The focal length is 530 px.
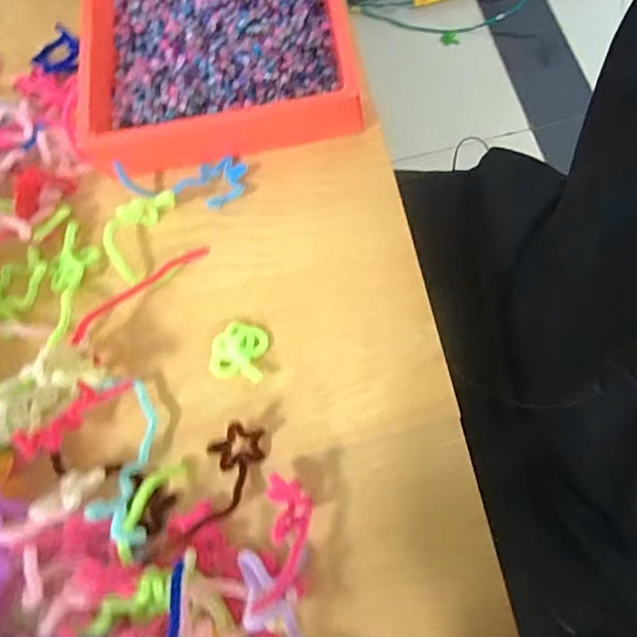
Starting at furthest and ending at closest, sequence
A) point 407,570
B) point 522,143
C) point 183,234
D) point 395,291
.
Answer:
point 522,143 > point 183,234 > point 395,291 > point 407,570

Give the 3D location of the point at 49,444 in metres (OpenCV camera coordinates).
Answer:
(-0.182, 0.081, 0.426)

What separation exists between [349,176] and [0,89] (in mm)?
372

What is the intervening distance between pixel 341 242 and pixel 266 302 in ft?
0.260

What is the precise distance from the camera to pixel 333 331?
437mm

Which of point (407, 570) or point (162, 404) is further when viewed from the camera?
point (162, 404)

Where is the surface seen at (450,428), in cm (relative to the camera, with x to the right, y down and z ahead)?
(10.0, 7.9, 40.0)

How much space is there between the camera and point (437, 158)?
138.4 cm

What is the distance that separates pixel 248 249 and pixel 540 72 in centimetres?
120.6

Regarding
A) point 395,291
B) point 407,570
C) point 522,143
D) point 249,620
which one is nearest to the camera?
point 249,620

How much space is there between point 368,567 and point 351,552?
0.015 m

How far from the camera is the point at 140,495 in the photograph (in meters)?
0.400

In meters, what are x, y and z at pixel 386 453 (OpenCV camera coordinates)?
(0.053, 0.096, 0.408)

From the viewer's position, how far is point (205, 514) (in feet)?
1.323

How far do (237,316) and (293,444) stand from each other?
11.1 centimetres

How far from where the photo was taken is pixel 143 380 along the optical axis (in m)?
0.456

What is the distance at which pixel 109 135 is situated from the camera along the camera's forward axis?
1.489 feet

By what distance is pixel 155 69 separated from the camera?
512 mm

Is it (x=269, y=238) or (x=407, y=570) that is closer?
(x=407, y=570)

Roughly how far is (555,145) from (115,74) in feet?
4.013

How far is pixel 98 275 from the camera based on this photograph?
0.484m

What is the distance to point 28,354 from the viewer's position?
1.586ft

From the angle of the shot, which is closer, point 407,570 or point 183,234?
point 407,570
